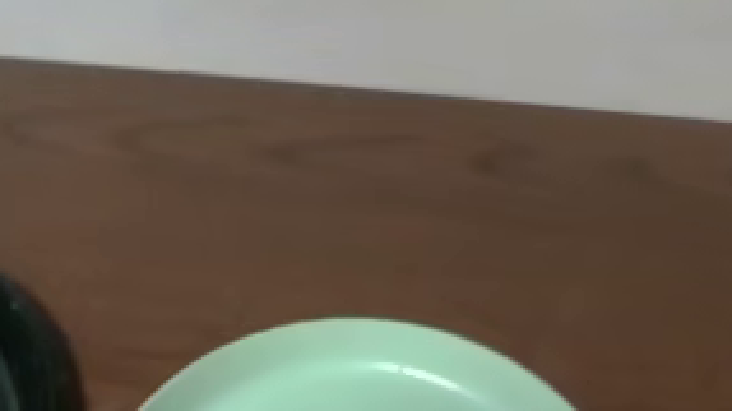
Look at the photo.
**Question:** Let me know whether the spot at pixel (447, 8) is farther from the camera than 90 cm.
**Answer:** No

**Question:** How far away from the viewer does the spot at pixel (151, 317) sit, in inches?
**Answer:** 16.0 in

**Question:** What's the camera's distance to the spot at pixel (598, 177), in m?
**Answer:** 0.536 m

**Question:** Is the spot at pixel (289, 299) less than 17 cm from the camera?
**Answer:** No

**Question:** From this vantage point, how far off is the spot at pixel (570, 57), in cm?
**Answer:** 59.5 cm

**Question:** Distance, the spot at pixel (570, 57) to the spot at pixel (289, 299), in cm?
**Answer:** 29.6 cm

